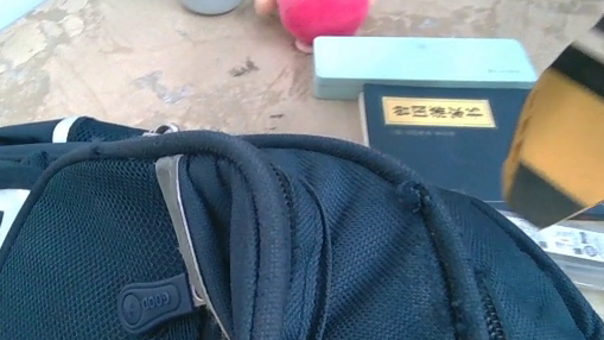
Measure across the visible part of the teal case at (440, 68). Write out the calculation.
Real size ≈ 19.6 cm
Edges: (313, 68), (533, 68)
Size in pixels = 533 - 313 = 220 px
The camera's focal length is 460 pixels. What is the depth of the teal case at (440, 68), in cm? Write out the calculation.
Distance = focal length × real size / size in pixels = 460 × 19.6 / 220 = 41.0 cm
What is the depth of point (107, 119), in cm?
41.3
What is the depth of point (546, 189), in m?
0.168
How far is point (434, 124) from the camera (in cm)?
38.9
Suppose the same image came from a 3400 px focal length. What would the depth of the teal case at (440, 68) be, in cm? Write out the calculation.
Distance = focal length × real size / size in pixels = 3400 × 19.6 / 220 = 302.9 cm
